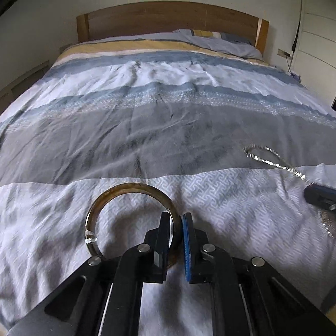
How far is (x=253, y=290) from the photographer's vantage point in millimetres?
47

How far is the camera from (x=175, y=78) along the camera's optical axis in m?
0.369

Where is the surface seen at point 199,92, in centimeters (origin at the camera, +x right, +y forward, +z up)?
(6.6, 30.6, 16.0)

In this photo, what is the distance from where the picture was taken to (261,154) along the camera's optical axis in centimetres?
18.5

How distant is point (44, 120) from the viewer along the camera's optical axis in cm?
24.7

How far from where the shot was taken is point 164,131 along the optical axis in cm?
20.7

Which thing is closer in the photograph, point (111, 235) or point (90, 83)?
point (111, 235)

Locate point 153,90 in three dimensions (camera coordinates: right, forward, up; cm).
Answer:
(-3.1, 30.3, 16.1)

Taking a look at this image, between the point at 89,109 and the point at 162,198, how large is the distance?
239mm

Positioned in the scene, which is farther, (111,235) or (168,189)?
(168,189)

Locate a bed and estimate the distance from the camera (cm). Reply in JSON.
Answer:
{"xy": [146, 134], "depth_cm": 20.3}

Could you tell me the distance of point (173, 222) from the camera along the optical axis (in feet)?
0.359

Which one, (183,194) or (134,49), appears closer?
(183,194)

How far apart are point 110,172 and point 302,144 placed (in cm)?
31.2

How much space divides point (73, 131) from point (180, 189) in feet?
0.625

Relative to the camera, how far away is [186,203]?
13.8 cm

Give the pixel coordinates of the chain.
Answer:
[265,157]

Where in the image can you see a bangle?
[110, 196]

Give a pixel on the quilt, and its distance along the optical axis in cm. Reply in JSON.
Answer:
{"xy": [224, 201], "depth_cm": 14.0}

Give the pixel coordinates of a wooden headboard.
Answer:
(172,20)

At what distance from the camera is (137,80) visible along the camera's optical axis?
35.4 centimetres

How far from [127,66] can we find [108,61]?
0.263 meters
